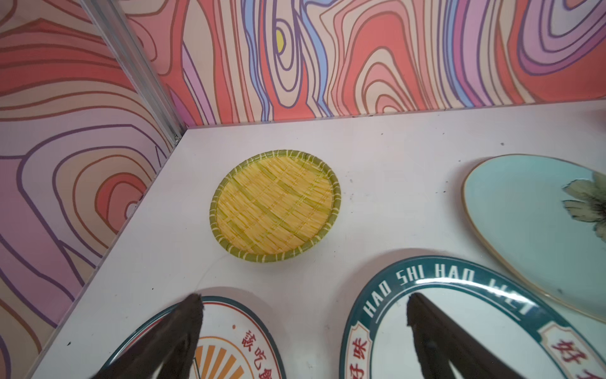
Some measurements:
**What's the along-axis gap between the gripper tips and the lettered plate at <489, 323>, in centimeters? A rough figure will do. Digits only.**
6

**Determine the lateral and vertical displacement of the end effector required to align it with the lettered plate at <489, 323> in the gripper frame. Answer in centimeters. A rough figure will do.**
right: 17; down: 11

